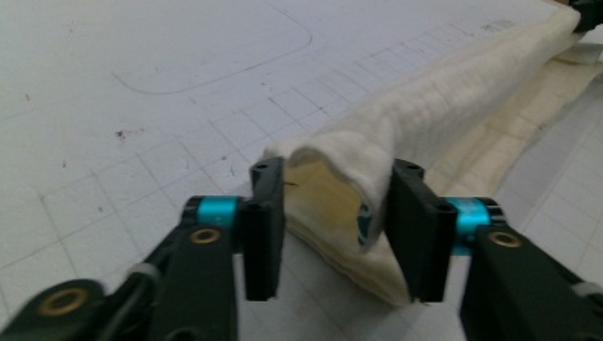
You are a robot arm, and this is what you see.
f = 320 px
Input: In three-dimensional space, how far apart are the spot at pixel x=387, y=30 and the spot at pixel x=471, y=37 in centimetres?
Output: 8.2 cm
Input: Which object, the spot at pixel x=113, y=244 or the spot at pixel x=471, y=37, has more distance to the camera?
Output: the spot at pixel x=471, y=37
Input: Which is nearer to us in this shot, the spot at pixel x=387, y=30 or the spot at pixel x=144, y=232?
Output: the spot at pixel x=144, y=232
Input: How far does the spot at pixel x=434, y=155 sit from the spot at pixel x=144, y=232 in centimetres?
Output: 13.0 cm
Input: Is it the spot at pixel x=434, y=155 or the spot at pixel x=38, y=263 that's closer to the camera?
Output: the spot at pixel x=38, y=263
